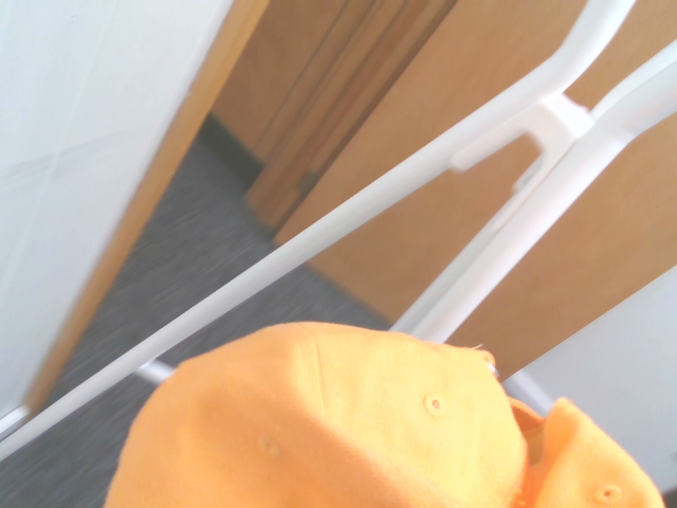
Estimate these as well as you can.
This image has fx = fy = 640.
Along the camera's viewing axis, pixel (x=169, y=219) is 6 feet out.
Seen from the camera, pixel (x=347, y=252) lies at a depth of 7 feet.
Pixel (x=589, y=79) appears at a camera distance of 5 feet.
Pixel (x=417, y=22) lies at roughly 5 feet from the camera.
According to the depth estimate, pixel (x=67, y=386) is 5 feet from the camera.
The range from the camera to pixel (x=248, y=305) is 6 feet.
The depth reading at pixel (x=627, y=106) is 1 foot.
